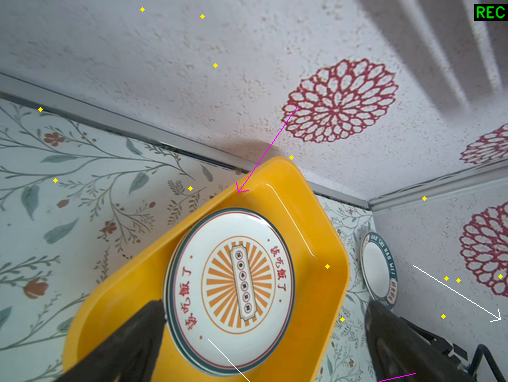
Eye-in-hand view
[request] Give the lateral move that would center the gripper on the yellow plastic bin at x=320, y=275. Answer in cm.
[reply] 11.1 cm to the right
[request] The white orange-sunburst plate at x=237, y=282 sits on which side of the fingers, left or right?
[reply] left
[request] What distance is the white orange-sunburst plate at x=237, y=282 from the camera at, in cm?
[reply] 28.3 cm
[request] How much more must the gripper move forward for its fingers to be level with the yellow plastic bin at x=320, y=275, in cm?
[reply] 23.2 cm
